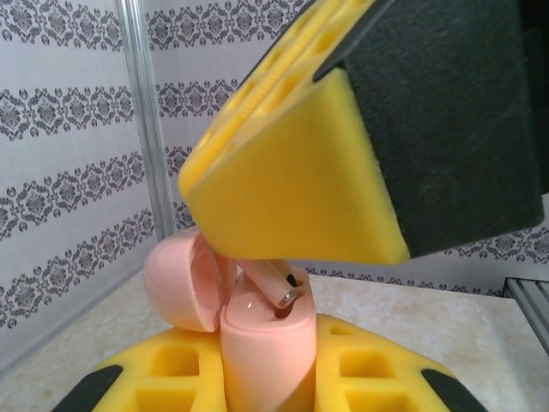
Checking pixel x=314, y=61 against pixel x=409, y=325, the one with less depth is pixel x=314, y=61.
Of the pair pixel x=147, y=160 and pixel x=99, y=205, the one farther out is pixel x=147, y=160.
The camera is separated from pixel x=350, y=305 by 57.0 cm.
